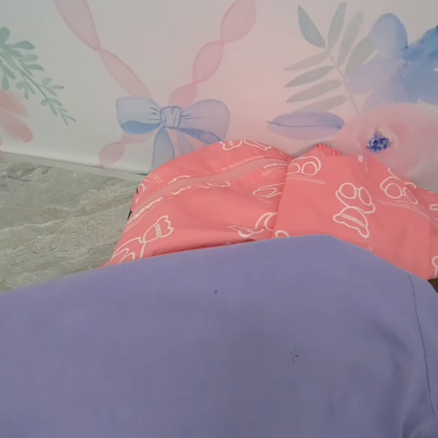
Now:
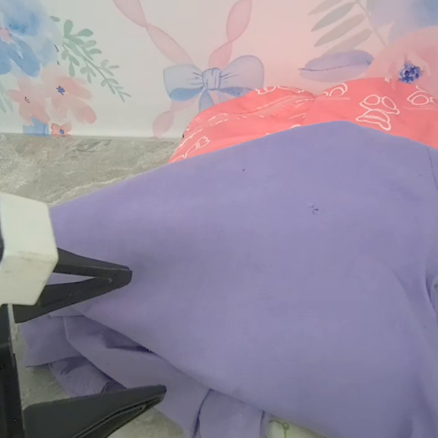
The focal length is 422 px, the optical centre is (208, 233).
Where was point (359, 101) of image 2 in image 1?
[335, 190]
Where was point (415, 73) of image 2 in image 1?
[384, 143]
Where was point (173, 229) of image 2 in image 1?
[127, 357]
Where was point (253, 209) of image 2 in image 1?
[223, 346]
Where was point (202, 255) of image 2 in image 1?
[161, 399]
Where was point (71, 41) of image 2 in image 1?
[7, 51]
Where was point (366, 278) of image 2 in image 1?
out of view
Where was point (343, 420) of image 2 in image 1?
out of view
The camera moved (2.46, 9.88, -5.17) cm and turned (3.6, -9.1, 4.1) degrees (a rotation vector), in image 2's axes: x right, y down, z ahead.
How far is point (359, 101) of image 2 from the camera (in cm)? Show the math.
Match in image 1: (335, 190)
Lens distortion: small, but non-square pixels can throw off triangulation
Estimated depth ≈ 41.8 cm
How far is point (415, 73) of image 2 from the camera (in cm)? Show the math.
Match in image 1: (384, 143)
Lens distortion: small, but non-square pixels can throw off triangulation
Estimated depth ≈ 52.2 cm
